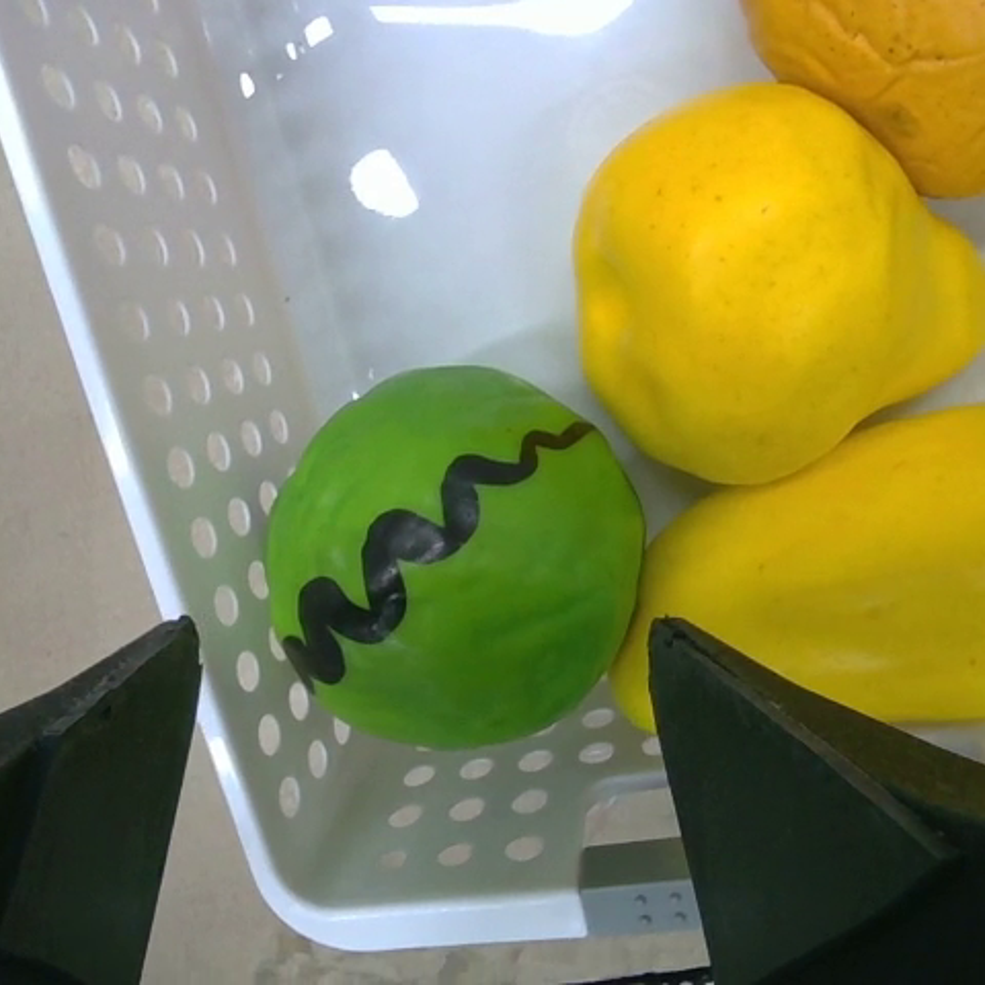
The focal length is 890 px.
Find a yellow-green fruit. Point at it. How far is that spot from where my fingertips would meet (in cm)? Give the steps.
Where the fingertips would meet: pixel (423, 662), depth ≈ 14.8 cm
Yellow-green fruit: pixel (940, 573), depth ≈ 16.0 cm
Forward = object depth − fingertip depth = 16.0 − 14.8 = 1.2 cm
Right of the fingertips ≈ 9.3 cm
Down from the fingertips ≈ -1.4 cm
Total distance = √(forward² + right² + down²) = √(1.2² + 9.3² + (-1.4)²) = 9.5 cm
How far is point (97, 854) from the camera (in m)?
0.101
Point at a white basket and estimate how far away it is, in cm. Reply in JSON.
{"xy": [300, 165], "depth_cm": 22.6}
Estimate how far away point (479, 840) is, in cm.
18.8
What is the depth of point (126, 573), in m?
0.268
